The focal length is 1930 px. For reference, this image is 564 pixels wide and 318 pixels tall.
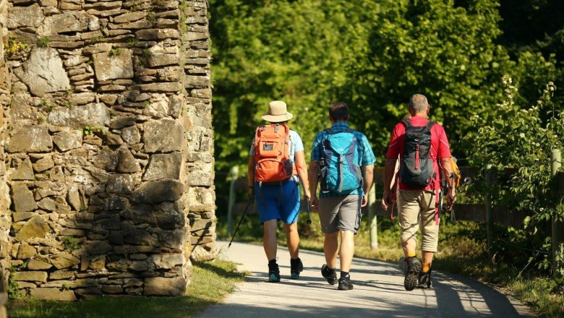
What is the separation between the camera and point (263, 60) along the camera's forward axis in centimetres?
4703

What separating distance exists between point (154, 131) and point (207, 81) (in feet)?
20.5

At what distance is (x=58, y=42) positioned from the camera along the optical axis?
1716 cm

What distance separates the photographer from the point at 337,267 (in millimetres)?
24469

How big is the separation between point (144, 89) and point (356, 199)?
2.89 m

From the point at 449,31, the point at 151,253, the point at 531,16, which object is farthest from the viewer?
the point at 531,16

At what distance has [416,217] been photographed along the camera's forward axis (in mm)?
19094

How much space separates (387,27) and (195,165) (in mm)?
11573

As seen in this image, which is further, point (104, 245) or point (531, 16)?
point (531, 16)

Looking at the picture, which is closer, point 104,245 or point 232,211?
point 104,245

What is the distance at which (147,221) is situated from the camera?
1697 cm

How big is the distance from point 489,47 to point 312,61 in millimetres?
12963

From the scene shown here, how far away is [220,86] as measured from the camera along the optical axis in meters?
49.3

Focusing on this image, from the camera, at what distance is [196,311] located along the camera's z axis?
50.4 feet

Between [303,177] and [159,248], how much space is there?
10.4 feet

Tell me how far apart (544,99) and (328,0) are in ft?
106

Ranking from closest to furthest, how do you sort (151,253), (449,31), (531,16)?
1. (151,253)
2. (449,31)
3. (531,16)

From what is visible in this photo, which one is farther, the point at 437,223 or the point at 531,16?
the point at 531,16

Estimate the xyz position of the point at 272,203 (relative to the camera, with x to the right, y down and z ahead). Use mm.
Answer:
(-99, 453, 19656)

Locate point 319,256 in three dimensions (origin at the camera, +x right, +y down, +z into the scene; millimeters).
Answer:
(539, 1390, 27391)

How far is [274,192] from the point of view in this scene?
19.6 m

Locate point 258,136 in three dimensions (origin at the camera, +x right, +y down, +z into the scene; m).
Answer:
(-0.24, -0.23, 19.61)

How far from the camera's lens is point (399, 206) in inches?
755
